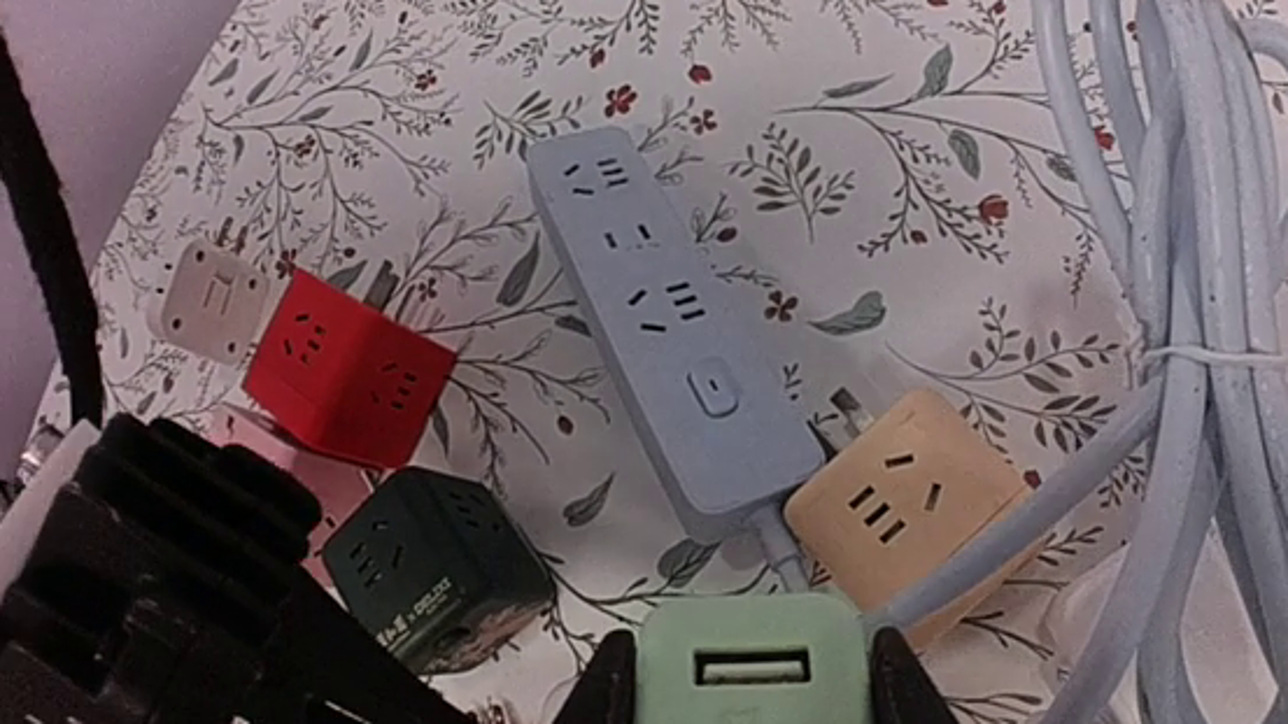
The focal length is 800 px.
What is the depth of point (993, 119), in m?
0.303
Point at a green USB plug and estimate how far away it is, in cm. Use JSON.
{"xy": [753, 685], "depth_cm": 7.5}
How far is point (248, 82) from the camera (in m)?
0.467
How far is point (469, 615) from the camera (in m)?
0.231
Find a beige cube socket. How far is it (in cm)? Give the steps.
Pixel: (918, 483)
Opposite edges: (825, 567), (977, 436)
Size in pixels = √((977 - 825)² + (567 - 436)²) = 201 px
True size ≈ 5.5 cm
Distance from the camera = focal length × true size / size in pixels = 800 × 5.5 / 201 = 21.9 cm
